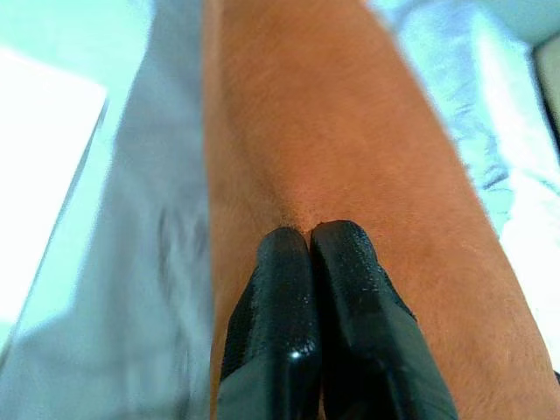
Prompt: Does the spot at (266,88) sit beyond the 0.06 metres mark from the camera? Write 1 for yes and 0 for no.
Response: 1

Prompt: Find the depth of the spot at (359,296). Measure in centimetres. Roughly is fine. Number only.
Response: 6

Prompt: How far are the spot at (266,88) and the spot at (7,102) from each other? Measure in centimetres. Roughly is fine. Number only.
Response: 16

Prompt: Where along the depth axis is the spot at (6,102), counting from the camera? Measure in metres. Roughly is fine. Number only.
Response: 0.19

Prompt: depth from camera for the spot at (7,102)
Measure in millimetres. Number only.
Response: 188

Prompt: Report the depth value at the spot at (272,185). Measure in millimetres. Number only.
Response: 109

